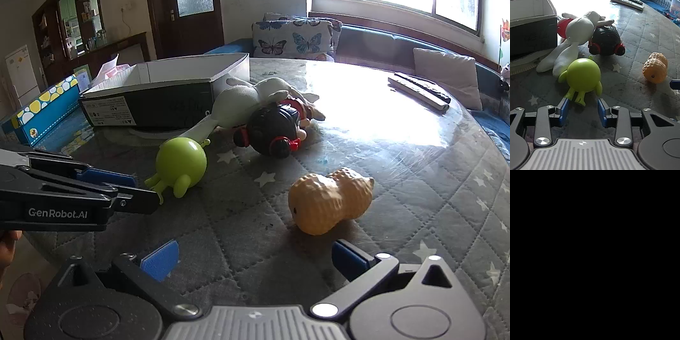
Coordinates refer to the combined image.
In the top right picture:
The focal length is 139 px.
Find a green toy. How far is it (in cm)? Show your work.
Pixel: (582, 75)
Edge pixels: (567, 91), (599, 69)
Size in the image = sqrt((599 - 567)^2 + (91 - 69)^2) = 39 px
Actual size: about 5.3 cm
Distance = focal length * actual size / size in the image = 139 * 5.3 / 39 = 18.9 cm
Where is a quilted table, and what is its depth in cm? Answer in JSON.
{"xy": [648, 33], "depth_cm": 37.9}
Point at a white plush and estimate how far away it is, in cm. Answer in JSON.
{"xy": [575, 37], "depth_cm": 24.4}
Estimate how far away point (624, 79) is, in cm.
24.0
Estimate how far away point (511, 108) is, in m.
0.180
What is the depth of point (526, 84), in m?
0.215
